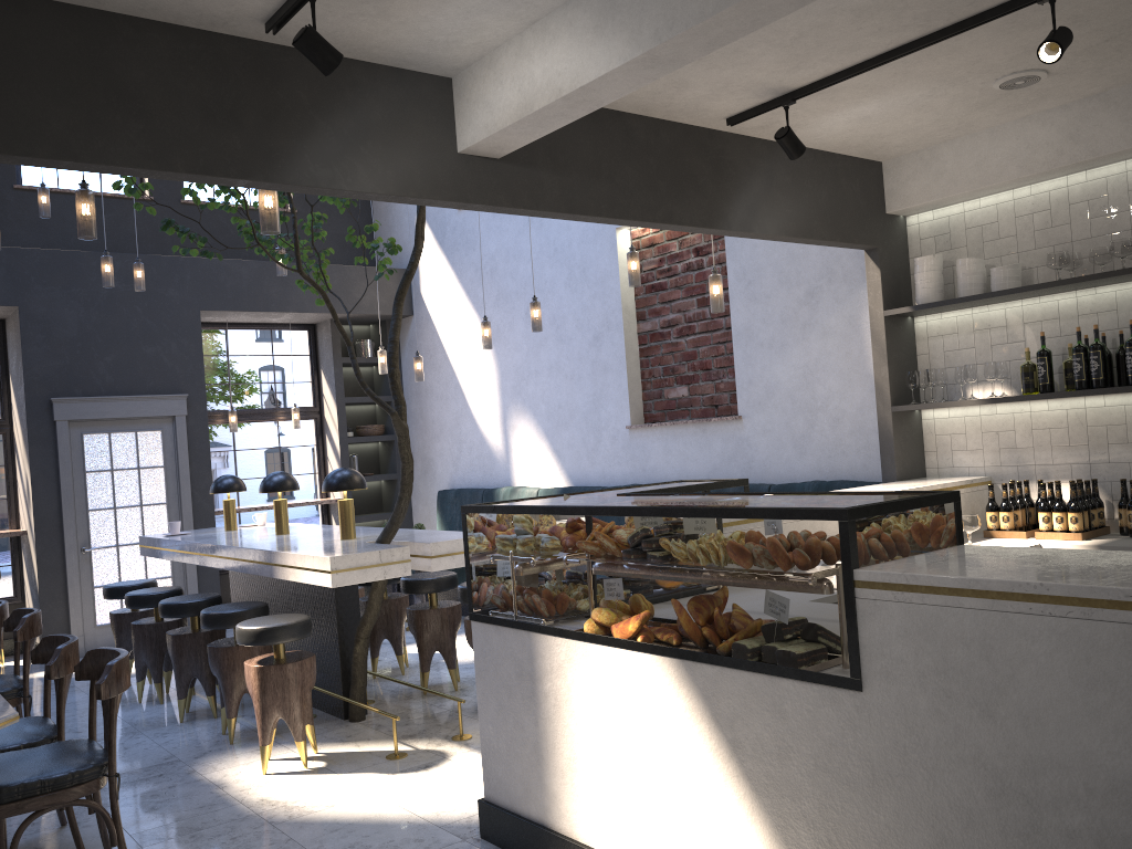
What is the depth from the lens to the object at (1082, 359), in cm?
491.2
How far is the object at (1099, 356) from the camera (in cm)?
484.6
